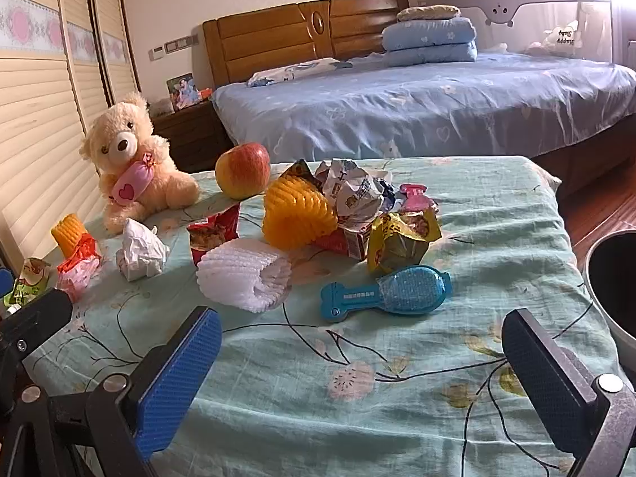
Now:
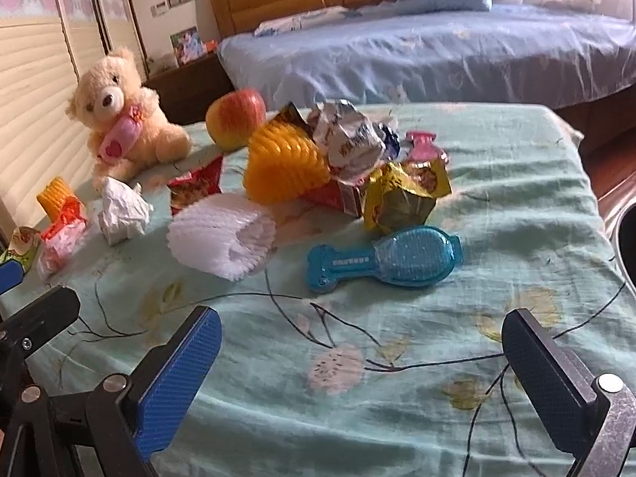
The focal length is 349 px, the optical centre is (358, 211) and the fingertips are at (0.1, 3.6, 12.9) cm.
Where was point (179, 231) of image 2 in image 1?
[208, 270]
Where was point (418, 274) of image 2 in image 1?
[415, 304]
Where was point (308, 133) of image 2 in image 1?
[318, 187]
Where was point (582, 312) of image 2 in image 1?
[554, 328]
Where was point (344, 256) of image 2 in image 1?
[353, 291]
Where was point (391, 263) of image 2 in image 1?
[393, 296]
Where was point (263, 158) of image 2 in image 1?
[280, 209]
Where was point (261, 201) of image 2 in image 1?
[279, 245]
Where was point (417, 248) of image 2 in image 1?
[414, 283]
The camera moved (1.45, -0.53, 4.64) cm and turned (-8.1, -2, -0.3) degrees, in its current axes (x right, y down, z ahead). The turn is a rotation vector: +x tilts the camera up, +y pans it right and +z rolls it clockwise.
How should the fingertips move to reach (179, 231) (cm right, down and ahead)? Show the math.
In image 1: (208, 270)
Lens distortion: too large to triangulate
Estimated depth ~ 22.6 cm
Right of the camera ~ -12.9 cm
Down from the camera ~ 1.5 cm
From the fingertips = (right, down, depth) - fingertips = (-12.9, 1.5, 22.6) - (0.1, 3.6, 12.9) = (-13.0, -2.1, 9.7) cm
Is that point where the fingertips would close? no
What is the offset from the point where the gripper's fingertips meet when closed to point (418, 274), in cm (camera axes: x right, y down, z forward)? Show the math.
In image 1: (415, 304)
Lens distortion: too large to triangulate
Estimated depth ~ 21.4 cm
Right of the camera ~ 3.8 cm
Down from the camera ~ 4.0 cm
From the fingertips = (right, down, depth) - fingertips = (3.8, 4.0, 21.4) - (0.1, 3.6, 12.9) = (3.7, 0.4, 8.5) cm
Is that point where the fingertips would close? no
